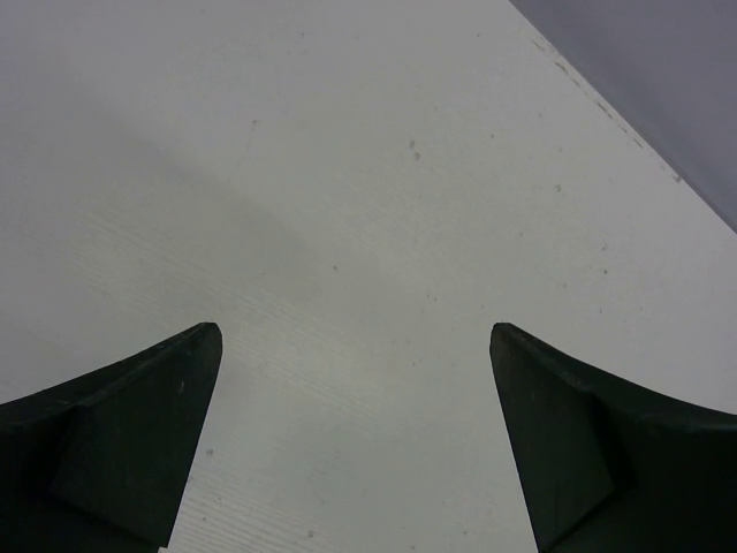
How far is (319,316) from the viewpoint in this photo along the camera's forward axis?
1.099 ft

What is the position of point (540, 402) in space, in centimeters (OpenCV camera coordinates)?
(3.9, 2.9, 10.7)

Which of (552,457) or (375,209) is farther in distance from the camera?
(375,209)

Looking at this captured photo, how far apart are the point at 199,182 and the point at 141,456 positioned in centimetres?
24.6

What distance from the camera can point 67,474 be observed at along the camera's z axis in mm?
76

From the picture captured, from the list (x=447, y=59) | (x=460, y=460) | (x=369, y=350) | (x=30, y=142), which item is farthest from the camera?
(x=447, y=59)

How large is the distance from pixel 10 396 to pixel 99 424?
22.3 cm

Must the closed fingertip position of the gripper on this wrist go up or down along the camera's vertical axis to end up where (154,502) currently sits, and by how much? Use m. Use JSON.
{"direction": "down", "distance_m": 0.029}

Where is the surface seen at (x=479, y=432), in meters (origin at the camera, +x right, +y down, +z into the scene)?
(0.089, 0.131, 0.384)

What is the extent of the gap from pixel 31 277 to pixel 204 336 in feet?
0.63

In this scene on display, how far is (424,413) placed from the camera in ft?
1.19

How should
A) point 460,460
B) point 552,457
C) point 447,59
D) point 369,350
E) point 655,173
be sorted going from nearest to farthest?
point 552,457 < point 369,350 < point 460,460 < point 447,59 < point 655,173

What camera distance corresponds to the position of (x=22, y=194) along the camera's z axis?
0.859 feet

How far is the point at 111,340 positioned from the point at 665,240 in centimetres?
60.8

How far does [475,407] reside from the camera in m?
0.39

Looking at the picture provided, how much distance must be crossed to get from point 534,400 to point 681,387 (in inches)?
21.16

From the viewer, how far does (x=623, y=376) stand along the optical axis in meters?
0.48

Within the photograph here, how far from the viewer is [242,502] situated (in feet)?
0.95

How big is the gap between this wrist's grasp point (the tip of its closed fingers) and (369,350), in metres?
0.20

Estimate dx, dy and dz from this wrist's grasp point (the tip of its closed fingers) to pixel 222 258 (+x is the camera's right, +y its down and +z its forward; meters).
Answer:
(-0.097, -0.039, 0.161)

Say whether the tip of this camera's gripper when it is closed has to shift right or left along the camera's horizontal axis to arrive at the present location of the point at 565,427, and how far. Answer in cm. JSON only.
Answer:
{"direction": "right", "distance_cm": 4.8}

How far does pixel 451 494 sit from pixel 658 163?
501 mm

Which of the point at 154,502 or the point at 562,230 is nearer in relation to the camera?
the point at 154,502

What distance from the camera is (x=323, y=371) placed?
0.33 m

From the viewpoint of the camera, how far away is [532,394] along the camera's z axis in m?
0.11

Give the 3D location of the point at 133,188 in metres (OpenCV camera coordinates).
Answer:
(-0.158, -0.060, 0.290)

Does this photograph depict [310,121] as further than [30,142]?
Yes
